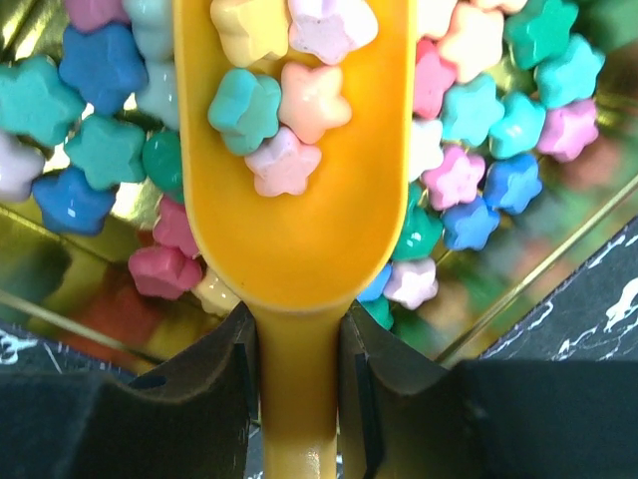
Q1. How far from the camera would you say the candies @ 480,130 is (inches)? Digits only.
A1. 6

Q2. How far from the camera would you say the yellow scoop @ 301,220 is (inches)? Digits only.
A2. 5

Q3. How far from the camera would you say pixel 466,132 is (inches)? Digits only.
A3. 6

